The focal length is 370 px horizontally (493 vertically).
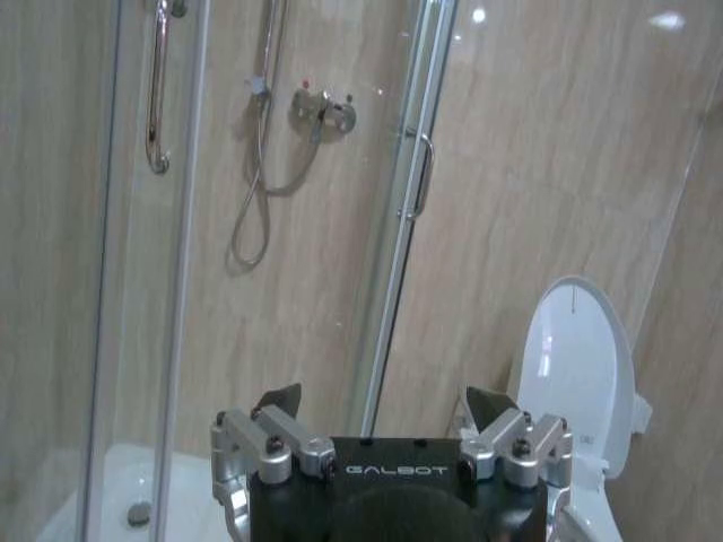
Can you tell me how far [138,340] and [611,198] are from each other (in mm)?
1787

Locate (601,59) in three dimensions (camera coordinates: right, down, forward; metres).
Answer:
(0.831, -0.569, 1.302)

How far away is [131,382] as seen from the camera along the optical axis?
4.295 ft

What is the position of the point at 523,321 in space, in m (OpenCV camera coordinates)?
(0.614, 0.140, 1.443)

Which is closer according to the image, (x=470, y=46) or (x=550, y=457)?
(x=550, y=457)

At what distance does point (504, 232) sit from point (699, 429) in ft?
2.613

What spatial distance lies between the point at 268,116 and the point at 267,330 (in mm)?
556

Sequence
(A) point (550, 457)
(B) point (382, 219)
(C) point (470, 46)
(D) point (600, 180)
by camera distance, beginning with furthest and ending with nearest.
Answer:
(D) point (600, 180) → (C) point (470, 46) → (B) point (382, 219) → (A) point (550, 457)

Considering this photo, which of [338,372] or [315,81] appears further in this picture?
[338,372]

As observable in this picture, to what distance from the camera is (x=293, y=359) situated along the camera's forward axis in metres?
1.360

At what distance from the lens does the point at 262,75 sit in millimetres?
1193

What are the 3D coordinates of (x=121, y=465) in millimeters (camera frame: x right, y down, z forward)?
(-861, 507, 1285)

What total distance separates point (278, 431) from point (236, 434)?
17mm

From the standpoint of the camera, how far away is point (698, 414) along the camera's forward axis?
1.237 meters

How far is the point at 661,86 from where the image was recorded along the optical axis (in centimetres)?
133.8

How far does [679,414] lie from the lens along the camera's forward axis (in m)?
1.295

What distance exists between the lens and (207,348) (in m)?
1.321

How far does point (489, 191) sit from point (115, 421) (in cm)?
148.3

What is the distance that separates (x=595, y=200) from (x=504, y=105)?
0.465 metres

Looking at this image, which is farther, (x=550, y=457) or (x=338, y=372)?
(x=338, y=372)

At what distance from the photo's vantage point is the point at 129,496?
1222 mm

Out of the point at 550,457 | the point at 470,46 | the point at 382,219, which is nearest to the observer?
the point at 550,457

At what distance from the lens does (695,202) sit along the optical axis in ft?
4.480
